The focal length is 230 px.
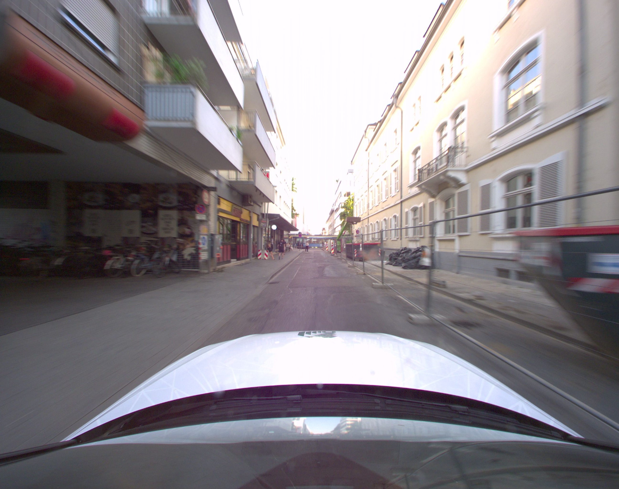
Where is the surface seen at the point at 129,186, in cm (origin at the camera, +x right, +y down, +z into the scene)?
(-833, -252, 1045)

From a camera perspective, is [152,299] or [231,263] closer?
[152,299]

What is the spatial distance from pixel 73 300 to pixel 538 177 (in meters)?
13.1

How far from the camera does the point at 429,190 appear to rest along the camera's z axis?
13532 millimetres

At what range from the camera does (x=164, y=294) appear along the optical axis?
6462 mm

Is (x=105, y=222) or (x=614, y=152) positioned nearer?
(x=614, y=152)

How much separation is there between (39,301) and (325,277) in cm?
834

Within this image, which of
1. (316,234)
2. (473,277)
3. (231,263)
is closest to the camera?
(473,277)

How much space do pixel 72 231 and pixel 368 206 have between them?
2717 centimetres

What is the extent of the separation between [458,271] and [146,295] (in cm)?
1238

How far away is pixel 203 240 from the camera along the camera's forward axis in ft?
31.4

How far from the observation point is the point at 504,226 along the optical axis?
28.8 ft

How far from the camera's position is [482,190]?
9561mm

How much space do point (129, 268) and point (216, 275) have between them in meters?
2.92

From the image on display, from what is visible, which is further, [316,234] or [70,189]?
[316,234]

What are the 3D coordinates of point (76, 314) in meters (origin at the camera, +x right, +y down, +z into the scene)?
(-4.57, 1.36, 4.46)

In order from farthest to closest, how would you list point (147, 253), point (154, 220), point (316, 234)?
1. point (316, 234)
2. point (154, 220)
3. point (147, 253)

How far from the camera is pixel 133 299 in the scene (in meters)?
5.79

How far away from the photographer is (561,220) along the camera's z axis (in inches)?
257

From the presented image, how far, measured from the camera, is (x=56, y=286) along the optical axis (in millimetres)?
6765

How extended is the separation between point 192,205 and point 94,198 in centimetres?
455

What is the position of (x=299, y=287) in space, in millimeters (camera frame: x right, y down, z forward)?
(-523, 1555, 8174)

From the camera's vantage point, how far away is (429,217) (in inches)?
549
